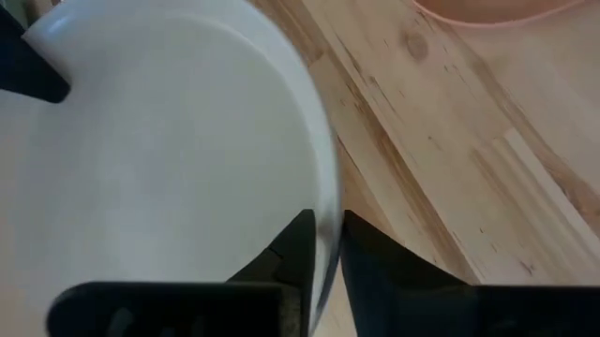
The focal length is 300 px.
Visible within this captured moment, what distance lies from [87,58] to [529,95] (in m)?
0.300

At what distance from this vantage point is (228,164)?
138 millimetres

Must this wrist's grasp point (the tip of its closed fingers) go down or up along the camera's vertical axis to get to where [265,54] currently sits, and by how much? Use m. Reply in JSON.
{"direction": "up", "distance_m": 0.067}

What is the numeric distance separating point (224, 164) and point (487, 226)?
233 mm

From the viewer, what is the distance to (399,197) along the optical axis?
29.6 cm

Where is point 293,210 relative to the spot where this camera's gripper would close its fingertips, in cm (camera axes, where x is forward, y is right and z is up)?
(1.1, -1.3, 0.4)

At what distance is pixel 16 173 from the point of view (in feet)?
0.501

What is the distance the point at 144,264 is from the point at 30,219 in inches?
2.49

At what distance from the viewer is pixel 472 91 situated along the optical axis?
259 mm

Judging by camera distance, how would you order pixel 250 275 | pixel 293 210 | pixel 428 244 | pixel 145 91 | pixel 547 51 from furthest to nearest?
pixel 428 244
pixel 547 51
pixel 145 91
pixel 293 210
pixel 250 275

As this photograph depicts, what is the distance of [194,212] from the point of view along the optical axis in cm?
14.5

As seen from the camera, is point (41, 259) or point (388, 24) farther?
point (388, 24)

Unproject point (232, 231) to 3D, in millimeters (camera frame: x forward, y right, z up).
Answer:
(137, -32, -27)

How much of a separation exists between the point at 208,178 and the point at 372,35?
0.241 metres

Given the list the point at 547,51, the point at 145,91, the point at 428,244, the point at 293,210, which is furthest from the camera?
the point at 428,244

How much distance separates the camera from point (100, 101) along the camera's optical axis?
0.154 metres

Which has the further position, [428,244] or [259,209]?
[428,244]

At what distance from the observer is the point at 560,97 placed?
0.229m

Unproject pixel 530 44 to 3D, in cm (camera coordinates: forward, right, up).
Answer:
(23.7, 18.0, 10.0)

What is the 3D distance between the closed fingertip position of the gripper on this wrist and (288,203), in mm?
21

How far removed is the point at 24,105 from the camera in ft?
0.492

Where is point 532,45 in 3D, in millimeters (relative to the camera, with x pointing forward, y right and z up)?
(236, 181, 99)

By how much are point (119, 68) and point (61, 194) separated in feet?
0.236

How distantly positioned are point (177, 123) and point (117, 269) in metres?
0.080

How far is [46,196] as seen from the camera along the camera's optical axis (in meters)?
0.155

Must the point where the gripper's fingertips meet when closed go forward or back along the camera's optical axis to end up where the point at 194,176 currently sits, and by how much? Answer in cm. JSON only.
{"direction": "forward", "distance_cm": 3.6}

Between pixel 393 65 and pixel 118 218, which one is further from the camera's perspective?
pixel 393 65
